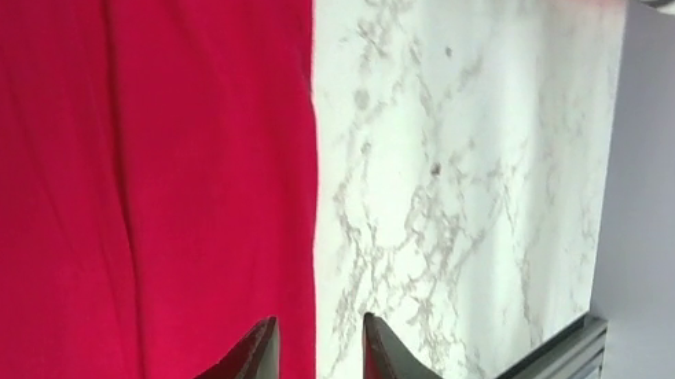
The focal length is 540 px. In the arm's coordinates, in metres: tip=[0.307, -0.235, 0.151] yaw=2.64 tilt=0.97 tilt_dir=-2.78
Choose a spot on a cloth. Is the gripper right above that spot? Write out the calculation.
Cloth: at (98, 135)
Going straight down, the gripper lands at: (119, 261)
Error right in the picture ≈ -0.005 m
Error up in the picture ≈ 0.057 m
Picture right, in the arm's axes = (cos(yaw), sin(yaw)) = (cos(2.64), sin(2.64)) = (-0.877, 0.481)
Picture up, in the arm's axes = (-sin(yaw), cos(yaw)) = (-0.481, -0.877)
Move = error right × picture right + error up × picture up = -0.005 × (-0.877, 0.481) + 0.057 × (-0.481, -0.877) = (-0.023, -0.052) m
Goal = tip + move = (0.307, -0.235) + (-0.023, -0.052) = (0.284, -0.287) m
Distance to move = √((-0.023)² + (-0.052)²) = 0.057 m
Lined up (within 0.02 m)? 0.057 ≥ 0.02, so no
